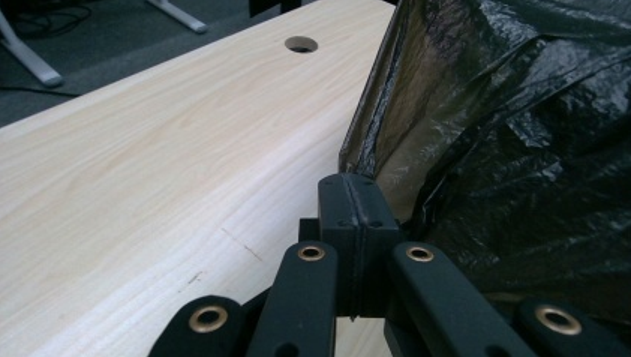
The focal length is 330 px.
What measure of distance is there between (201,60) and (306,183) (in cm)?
24.1

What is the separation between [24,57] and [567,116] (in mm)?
1914

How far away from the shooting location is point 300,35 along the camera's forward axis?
49.5 centimetres

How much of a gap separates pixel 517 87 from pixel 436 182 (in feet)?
0.17

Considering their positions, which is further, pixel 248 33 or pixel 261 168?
pixel 248 33

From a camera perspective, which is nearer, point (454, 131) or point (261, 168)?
point (454, 131)

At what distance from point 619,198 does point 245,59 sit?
42.1 cm

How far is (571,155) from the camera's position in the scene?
0.11m

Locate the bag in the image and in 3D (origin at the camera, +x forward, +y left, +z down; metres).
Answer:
[523,149], at (0.124, -0.080, -0.011)

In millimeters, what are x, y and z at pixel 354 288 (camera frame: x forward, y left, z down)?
(83, -10, 28)

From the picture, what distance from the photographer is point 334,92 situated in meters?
0.41

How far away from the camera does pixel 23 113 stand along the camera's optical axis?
3.998 feet

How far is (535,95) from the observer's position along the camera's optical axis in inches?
4.75

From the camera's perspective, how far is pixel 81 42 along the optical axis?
1.54m

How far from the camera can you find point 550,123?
0.12 m

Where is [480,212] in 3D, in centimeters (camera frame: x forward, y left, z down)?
(13.6, -6.9, 1.4)

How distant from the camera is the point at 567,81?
113 millimetres

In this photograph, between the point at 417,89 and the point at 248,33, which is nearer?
the point at 417,89
